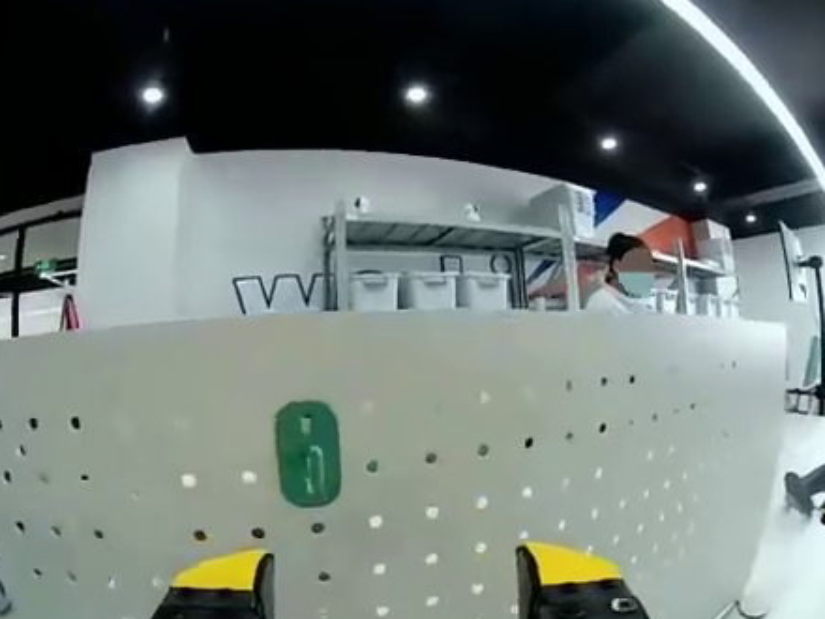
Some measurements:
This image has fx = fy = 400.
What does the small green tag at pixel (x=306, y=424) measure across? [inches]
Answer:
1.0 in
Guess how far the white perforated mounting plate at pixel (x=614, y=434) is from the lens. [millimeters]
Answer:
199 mm
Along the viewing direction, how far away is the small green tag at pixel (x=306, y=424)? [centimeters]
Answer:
15.5 cm
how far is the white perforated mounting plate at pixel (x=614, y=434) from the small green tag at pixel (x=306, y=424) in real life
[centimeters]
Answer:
16.8 cm
